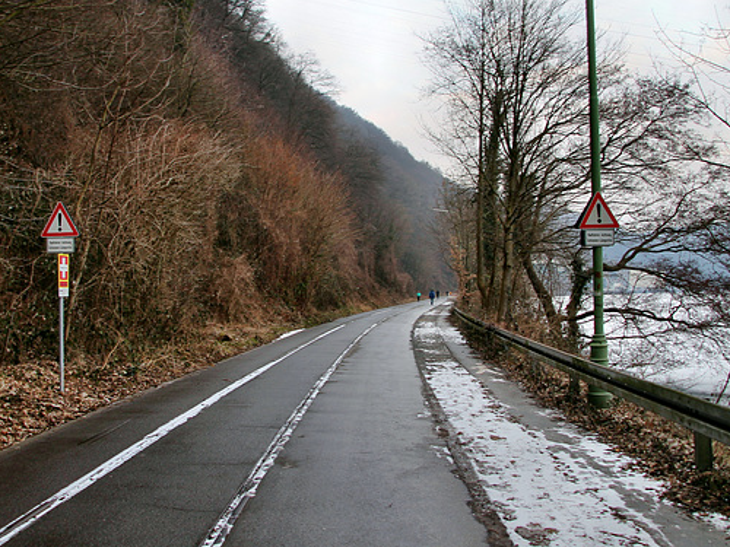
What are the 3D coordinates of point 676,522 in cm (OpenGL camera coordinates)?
(240, -193, -463)

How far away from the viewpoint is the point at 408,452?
21.4ft

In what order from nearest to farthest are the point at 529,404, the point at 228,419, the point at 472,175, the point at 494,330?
the point at 228,419
the point at 529,404
the point at 494,330
the point at 472,175

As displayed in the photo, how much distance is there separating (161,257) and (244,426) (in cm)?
815

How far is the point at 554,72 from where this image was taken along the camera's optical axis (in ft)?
56.9

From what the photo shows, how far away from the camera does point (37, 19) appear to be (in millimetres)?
11672

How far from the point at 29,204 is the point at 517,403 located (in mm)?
10563

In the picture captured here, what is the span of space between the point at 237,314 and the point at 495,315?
428 inches

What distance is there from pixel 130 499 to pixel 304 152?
135 ft

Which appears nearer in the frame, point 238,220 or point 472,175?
point 472,175

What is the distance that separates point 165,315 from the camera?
14914mm

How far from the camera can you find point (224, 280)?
23.5m

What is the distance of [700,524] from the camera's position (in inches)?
181

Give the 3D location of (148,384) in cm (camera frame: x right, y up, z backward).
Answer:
(-437, -223, -1138)

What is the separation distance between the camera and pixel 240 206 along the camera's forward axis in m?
29.2

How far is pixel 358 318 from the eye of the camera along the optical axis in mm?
38825

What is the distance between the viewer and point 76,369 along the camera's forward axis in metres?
10.9

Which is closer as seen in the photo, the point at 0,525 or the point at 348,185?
the point at 0,525

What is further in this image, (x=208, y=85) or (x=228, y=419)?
(x=208, y=85)

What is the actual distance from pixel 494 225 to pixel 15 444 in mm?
18426

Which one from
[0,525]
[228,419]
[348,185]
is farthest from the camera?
[348,185]

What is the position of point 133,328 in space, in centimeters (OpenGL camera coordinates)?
(-562, -134, -1365)

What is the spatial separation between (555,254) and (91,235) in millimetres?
14987
